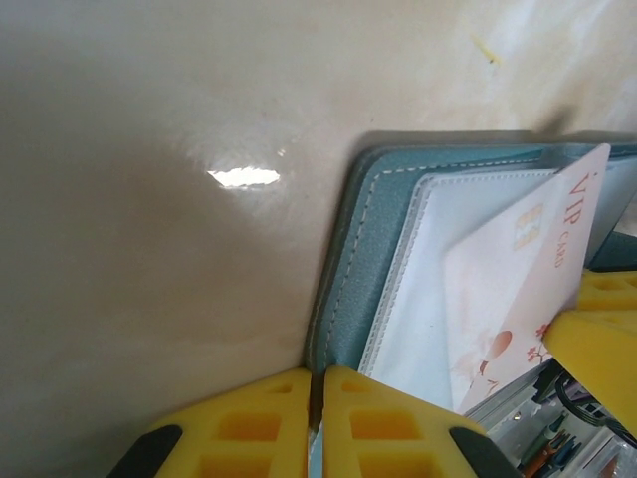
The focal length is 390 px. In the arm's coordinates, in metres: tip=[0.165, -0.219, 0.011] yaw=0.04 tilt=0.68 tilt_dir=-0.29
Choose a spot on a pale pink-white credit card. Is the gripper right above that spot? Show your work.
Pale pink-white credit card: pixel (528, 270)
Spot straight below the gripper: (314, 383)
Gap right in the picture ≈ 0.064 m
Gap up in the picture ≈ 0.012 m
Picture right, in the arm's axes = (cos(yaw), sin(yaw)) = (cos(0.04), sin(0.04)) = (0.999, 0.040)
Picture up, in the arm's axes = (-sin(yaw), cos(yaw)) = (-0.040, 0.999)
Move = gap right · picture right + gap up · picture up = 0.064 · (0.999, 0.040) + 0.012 · (-0.040, 0.999) = (0.063, 0.015) m
New position = tip + move = (0.165, -0.219) + (0.063, 0.015) = (0.228, -0.204) m
Distance to move = √(0.063² + 0.015²) = 0.065 m
Lined up (within 0.02 m)? 0.065 ≥ 0.02, so no
